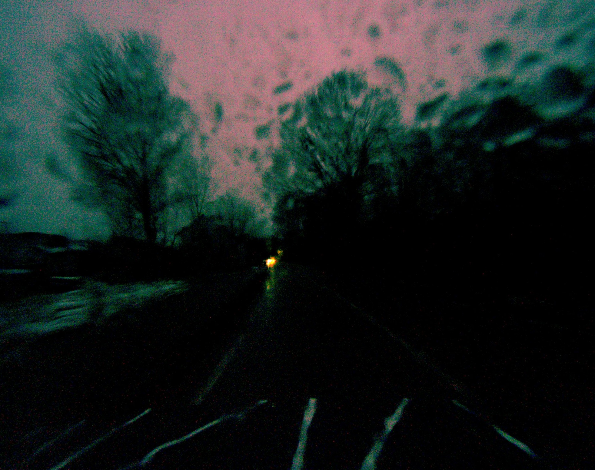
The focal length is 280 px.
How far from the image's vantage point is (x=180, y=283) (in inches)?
674

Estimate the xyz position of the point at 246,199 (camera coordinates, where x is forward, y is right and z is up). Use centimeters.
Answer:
(4432, -913, 545)

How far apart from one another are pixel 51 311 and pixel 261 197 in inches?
855

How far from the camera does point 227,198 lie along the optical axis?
45.9 metres

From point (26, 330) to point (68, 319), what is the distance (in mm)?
1254

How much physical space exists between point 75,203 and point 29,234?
158ft

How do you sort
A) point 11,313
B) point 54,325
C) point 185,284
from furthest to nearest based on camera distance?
point 185,284, point 11,313, point 54,325

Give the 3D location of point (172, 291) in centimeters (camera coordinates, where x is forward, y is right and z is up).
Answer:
(1458, -696, -300)

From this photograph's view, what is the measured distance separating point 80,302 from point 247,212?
123 feet

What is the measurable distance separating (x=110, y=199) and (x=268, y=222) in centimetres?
2862

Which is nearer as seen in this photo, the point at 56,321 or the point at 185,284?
the point at 56,321

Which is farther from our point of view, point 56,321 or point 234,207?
point 234,207

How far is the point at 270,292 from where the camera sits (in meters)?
13.3

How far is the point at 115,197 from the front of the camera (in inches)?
783

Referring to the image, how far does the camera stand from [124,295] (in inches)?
459

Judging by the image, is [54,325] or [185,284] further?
[185,284]

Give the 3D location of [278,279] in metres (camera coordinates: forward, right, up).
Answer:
(21.10, -2.04, -3.50)

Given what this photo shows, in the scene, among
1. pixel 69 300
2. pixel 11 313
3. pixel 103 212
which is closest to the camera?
pixel 11 313

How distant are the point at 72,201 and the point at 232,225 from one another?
2695cm

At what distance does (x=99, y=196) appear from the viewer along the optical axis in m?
19.2

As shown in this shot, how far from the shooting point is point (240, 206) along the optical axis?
42.9 m

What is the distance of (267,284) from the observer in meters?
17.5

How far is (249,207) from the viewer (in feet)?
138
